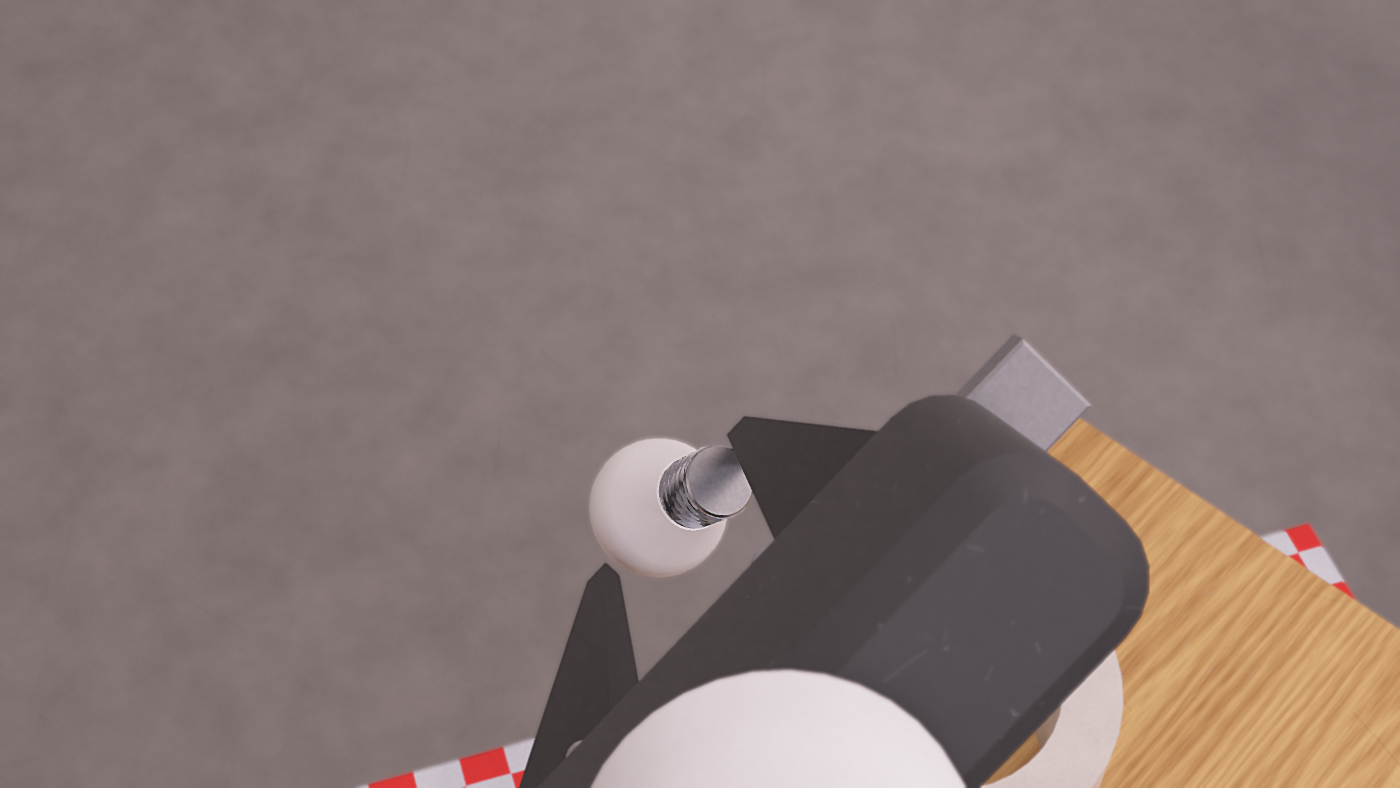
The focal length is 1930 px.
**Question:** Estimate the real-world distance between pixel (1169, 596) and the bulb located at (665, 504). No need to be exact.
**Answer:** Straight line: 35 centimetres.

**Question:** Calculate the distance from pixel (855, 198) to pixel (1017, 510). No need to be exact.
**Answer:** Somewhere around 160 centimetres.

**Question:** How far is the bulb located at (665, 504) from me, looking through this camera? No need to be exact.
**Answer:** Depth: 36 centimetres.

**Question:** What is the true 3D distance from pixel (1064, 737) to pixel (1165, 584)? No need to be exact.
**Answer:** Just about 11 centimetres.

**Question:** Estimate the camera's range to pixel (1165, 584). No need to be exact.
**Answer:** Somewhere near 67 centimetres.

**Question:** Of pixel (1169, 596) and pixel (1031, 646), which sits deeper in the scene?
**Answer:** Pixel (1169, 596), by depth.

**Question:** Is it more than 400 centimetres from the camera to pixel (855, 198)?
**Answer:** No

